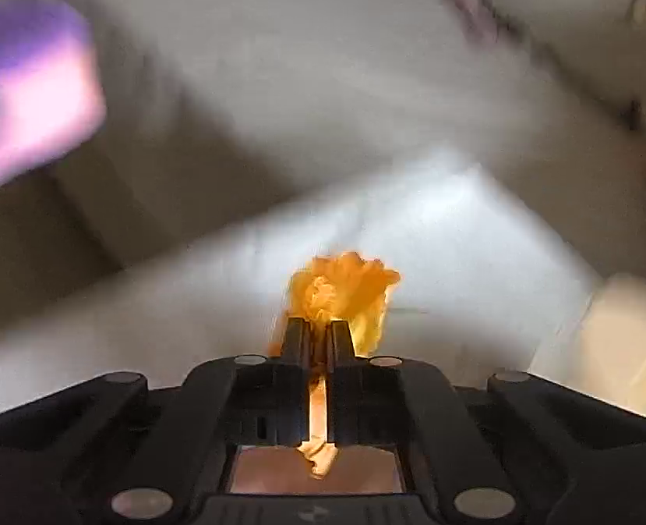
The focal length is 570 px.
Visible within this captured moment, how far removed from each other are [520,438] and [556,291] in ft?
0.945

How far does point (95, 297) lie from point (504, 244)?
0.793 feet

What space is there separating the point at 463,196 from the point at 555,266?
2.99 inches

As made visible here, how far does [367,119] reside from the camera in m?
0.525

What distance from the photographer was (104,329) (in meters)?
0.224

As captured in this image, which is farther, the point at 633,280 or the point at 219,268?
the point at 633,280

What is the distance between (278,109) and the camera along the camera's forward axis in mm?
509

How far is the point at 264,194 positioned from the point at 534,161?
29.0 centimetres

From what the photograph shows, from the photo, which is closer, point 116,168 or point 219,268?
point 219,268

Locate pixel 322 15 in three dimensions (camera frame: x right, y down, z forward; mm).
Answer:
(0, -287, 643)

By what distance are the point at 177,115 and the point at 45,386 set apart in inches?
15.16

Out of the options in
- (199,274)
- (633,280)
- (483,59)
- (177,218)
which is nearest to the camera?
(199,274)

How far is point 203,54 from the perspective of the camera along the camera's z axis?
0.537 metres

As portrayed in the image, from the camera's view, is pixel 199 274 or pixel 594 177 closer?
pixel 199 274

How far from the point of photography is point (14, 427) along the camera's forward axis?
0.071 metres

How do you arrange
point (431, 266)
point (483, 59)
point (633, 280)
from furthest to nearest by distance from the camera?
point (483, 59) > point (633, 280) > point (431, 266)

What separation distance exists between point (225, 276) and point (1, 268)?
714 millimetres

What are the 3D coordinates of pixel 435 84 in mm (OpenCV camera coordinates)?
(125, -192, 612)

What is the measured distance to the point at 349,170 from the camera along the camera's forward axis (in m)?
0.483

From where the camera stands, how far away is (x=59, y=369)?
0.205 m

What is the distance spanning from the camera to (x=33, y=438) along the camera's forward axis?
0.071m

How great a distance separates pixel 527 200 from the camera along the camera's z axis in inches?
20.58

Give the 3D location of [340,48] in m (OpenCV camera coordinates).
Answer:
(0.020, -0.229, 0.601)
